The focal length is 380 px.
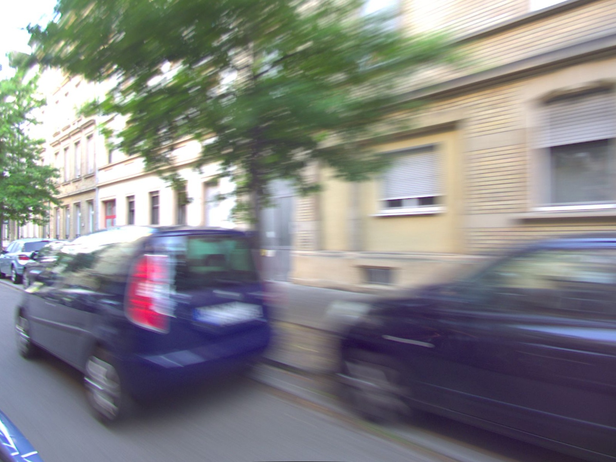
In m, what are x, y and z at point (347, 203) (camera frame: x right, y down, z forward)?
(0.99, -0.68, 9.58)

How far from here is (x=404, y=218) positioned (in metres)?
8.56

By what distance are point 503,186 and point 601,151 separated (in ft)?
5.02

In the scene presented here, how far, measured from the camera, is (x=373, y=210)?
9096 mm

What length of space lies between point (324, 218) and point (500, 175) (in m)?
4.38

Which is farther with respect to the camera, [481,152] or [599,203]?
[481,152]

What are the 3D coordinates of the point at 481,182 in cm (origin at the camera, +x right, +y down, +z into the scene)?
(328, -89, 733)

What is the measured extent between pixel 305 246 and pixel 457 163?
4377 millimetres

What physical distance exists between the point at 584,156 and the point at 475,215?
1.93m

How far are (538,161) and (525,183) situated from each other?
16.3 inches

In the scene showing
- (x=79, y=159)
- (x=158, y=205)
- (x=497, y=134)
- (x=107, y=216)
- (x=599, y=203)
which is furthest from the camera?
(x=79, y=159)

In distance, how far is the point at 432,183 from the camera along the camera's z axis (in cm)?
831

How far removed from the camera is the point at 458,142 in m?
7.78

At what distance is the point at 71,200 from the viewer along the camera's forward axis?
2344 cm

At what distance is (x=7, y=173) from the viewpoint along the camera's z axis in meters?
19.2

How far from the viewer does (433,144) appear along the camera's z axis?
8.16 metres

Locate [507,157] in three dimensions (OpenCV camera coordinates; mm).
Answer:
(3604, -1296, 6993)

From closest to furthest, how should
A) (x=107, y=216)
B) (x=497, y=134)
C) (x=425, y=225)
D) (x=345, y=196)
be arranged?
(x=497, y=134), (x=425, y=225), (x=345, y=196), (x=107, y=216)

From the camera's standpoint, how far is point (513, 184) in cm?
697

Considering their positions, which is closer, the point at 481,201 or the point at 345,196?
the point at 481,201

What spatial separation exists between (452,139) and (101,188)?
18389mm

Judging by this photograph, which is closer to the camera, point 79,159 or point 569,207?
point 569,207

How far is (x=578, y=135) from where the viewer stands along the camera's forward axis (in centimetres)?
645
